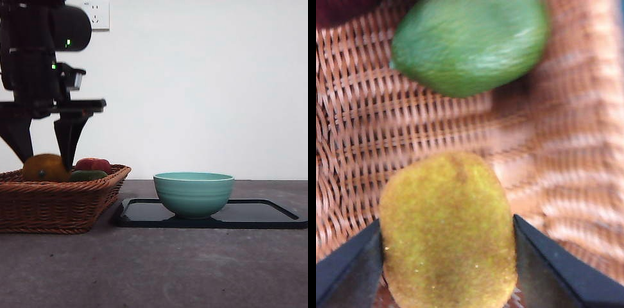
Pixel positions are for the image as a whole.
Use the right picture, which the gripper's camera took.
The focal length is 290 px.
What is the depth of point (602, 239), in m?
0.147
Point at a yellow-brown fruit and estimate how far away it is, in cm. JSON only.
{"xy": [448, 231], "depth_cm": 9.8}
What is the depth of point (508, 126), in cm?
18.7
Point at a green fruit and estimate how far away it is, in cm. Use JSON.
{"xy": [471, 45], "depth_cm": 13.6}
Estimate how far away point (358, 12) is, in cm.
16.6
